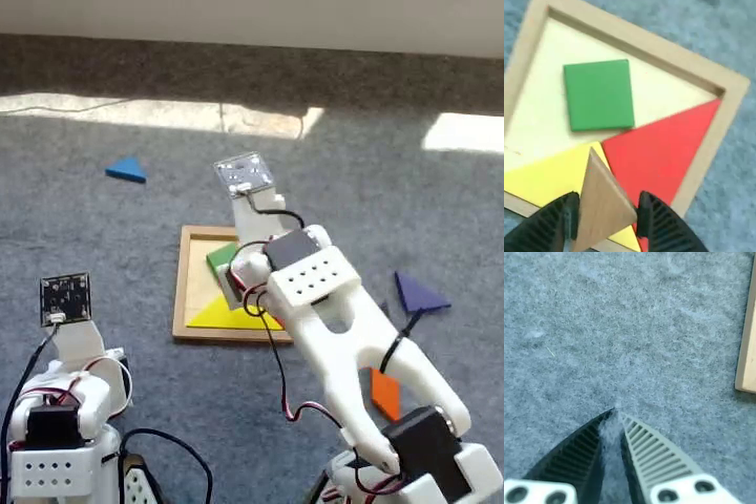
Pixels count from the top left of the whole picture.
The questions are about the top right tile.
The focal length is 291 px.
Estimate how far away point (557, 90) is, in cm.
16.3
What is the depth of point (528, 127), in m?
0.167
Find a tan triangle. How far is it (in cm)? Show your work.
Location: (598, 207)
Opposite edges: (579, 201), (635, 211)
Span in pixels = √((635 - 579)² + (211 - 201)²) = 57 px
Physical span ≈ 2.2 cm
Distance = focal length · physical span / span in pixels = 291 · 2.2 / 57 = 11.2 cm
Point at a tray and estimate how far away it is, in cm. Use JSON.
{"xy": [511, 88], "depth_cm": 15.8}
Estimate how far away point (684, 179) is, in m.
0.160
